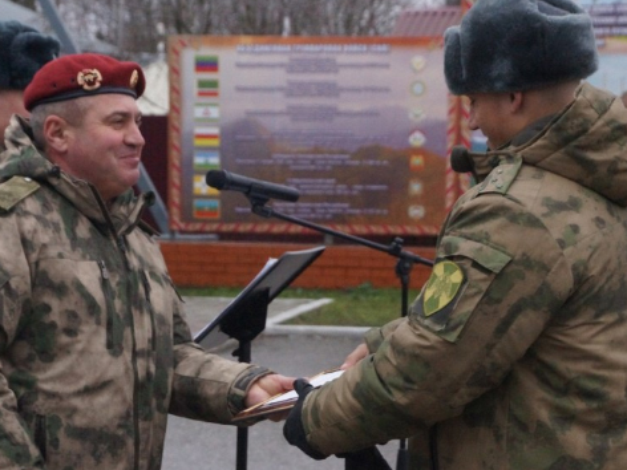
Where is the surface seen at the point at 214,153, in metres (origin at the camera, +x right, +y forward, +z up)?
(-1.13, 12.37, 0.94)

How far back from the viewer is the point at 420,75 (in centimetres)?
1207

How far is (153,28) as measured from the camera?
26.4 m

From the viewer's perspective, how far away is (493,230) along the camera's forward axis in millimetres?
2162

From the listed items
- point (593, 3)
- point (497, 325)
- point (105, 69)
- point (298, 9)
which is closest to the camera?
point (497, 325)

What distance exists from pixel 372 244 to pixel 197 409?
2070 mm

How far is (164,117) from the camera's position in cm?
1519

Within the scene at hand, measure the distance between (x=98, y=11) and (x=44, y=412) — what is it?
25.3 metres

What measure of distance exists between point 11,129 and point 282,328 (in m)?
7.24

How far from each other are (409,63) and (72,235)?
9919mm

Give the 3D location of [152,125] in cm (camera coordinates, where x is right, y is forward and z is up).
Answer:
(-228, 1521, 155)

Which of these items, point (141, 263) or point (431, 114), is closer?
point (141, 263)

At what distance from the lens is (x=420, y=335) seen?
2203mm

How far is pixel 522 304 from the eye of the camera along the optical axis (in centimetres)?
214

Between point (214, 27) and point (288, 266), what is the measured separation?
2332 cm

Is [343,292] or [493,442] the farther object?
[343,292]

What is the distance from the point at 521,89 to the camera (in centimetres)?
227

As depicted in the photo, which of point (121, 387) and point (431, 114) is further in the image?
point (431, 114)

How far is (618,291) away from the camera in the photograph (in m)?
2.23

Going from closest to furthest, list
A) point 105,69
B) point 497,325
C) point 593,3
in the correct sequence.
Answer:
point 497,325, point 105,69, point 593,3

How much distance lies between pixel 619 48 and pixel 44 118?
9.84m

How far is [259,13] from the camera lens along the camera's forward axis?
2592 centimetres

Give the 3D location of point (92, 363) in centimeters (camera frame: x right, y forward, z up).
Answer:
(-50, 245, -29)
